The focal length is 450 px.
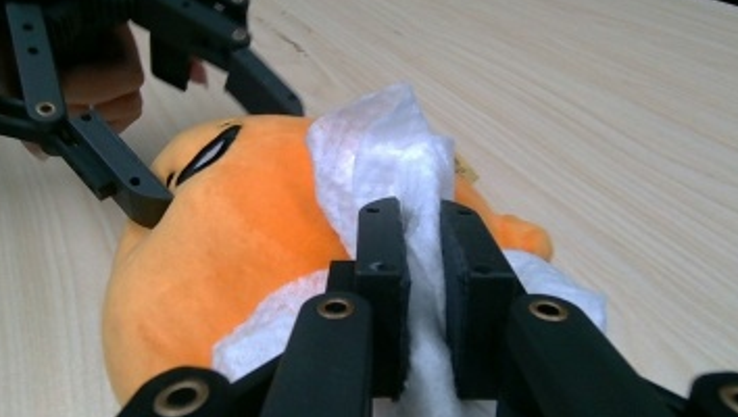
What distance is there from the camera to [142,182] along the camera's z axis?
0.141 metres

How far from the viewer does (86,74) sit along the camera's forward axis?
0.631 feet

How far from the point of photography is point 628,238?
0.728ft

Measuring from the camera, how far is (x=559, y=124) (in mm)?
290

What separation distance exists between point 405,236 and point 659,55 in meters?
0.347

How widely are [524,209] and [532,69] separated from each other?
5.89 inches

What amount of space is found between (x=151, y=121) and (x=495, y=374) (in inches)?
12.32

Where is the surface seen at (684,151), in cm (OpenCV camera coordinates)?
(18.6, -3.4, 26.5)

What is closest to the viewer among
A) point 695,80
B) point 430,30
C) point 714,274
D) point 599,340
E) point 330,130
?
point 599,340

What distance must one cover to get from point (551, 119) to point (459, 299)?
0.250 meters

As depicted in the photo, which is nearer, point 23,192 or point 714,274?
point 714,274

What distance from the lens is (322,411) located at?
50mm

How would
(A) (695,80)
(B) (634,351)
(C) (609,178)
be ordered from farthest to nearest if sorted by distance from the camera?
(A) (695,80) → (C) (609,178) → (B) (634,351)

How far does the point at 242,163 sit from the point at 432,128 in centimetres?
19.0

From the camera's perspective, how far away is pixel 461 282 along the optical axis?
7.8 centimetres

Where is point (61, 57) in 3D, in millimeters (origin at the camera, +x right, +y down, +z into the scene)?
(-126, -62, 184)

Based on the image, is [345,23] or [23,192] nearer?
[23,192]

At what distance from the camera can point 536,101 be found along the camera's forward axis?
309mm

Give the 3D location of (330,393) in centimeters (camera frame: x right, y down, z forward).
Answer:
(-0.4, 2.1, 5.3)

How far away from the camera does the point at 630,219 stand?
0.230 metres

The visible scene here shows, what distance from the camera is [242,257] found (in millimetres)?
102

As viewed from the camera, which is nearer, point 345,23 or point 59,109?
point 59,109

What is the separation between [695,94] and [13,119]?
37.5 cm
